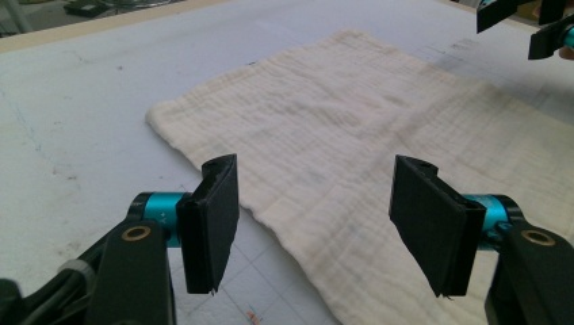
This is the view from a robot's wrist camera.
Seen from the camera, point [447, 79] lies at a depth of 32.9 cm.
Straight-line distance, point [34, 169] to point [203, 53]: 19.7 cm.
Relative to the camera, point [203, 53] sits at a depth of 32.5 cm.
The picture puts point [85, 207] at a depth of 17.7 cm.
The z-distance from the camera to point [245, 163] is 21.4 cm.
